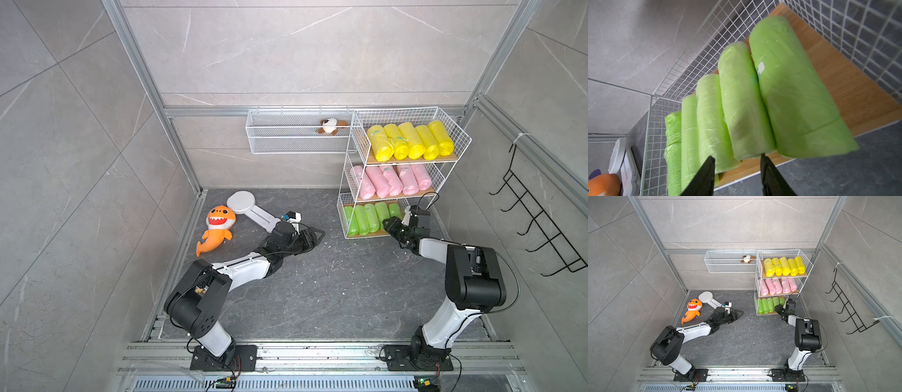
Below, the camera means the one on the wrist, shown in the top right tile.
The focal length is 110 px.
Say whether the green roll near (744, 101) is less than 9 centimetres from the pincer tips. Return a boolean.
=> true
